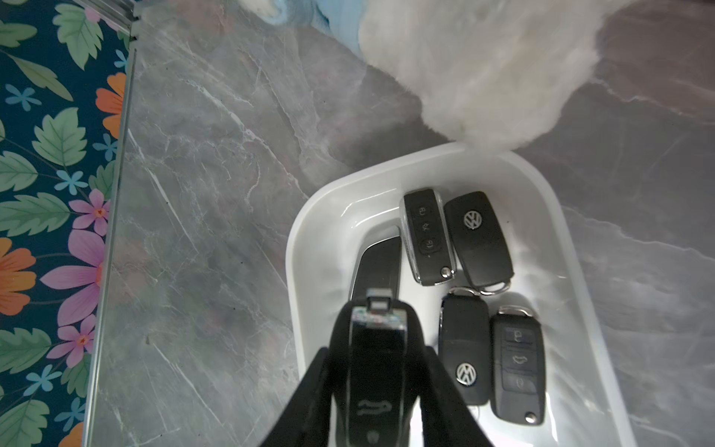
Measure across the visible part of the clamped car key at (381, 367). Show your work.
True size ≈ 1.8 cm
Edge pixels: (347, 368), (404, 367)
Size in the image = √((404 − 347)² + (368 − 367)²) = 57 px
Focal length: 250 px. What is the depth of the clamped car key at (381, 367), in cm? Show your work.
Distance from the camera = focal length × true size ÷ size in the image = 250 × 1.8 ÷ 57 = 7.9 cm
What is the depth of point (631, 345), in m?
0.163
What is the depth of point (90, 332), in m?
0.362
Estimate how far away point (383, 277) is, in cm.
19.4
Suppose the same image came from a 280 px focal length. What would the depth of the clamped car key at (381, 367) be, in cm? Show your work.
Distance from the camera = focal length × true size ÷ size in the image = 280 × 1.8 ÷ 57 = 8.8 cm
